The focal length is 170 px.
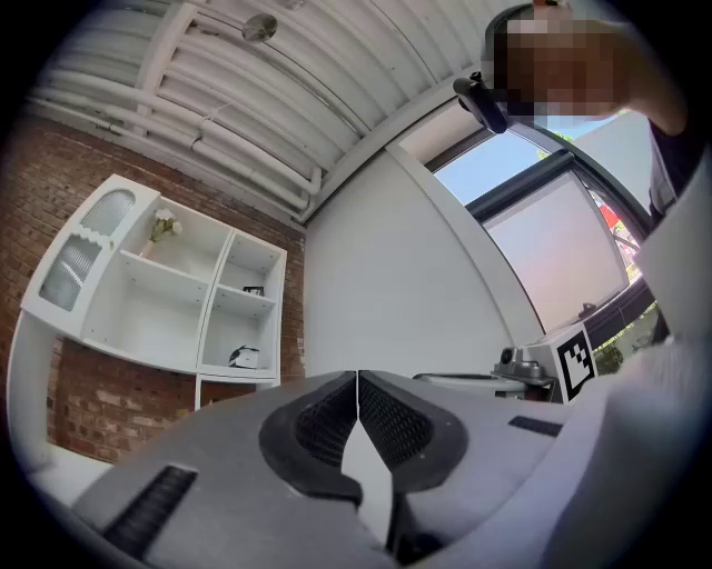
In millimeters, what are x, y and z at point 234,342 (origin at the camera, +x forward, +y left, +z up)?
(706, 613, -294)

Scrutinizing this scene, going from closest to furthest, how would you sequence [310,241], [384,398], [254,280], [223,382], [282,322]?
[384,398], [223,382], [254,280], [282,322], [310,241]

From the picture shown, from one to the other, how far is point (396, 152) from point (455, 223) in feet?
2.93

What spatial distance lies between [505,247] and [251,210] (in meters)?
1.90

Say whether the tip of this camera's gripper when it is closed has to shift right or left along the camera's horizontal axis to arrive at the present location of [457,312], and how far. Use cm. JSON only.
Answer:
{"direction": "right", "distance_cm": 36.3}

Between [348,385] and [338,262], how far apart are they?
107.1 centimetres

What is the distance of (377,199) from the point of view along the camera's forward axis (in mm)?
1084

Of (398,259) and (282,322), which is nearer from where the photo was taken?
(398,259)

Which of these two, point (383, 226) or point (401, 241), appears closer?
point (401, 241)

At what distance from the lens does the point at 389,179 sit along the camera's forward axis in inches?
42.32

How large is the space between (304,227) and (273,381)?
1.57 meters

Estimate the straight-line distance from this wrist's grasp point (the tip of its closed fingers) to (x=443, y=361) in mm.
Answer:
570

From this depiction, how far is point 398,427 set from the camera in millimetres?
61

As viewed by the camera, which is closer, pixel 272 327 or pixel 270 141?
pixel 272 327

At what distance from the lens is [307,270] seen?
1.39m

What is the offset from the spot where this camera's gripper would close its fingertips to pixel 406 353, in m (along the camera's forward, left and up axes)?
(0.526, -0.193, -0.230)

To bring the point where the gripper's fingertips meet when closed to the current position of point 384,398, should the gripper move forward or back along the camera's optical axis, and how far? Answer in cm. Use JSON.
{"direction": "back", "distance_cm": 3.8}

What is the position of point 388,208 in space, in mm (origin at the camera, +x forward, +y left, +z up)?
(983, -199, 474)

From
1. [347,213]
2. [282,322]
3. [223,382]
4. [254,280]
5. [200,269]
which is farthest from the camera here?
[347,213]

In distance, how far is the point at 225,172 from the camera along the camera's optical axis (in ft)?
3.18

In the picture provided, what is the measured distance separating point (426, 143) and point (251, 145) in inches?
53.97

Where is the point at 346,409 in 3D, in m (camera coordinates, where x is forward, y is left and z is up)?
(0.083, 0.006, -0.072)

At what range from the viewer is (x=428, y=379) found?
14.2 centimetres

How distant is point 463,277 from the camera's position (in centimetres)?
58.4

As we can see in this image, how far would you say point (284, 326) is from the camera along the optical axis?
105.5 cm

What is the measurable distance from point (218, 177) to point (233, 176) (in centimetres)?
12.2

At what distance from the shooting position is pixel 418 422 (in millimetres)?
52
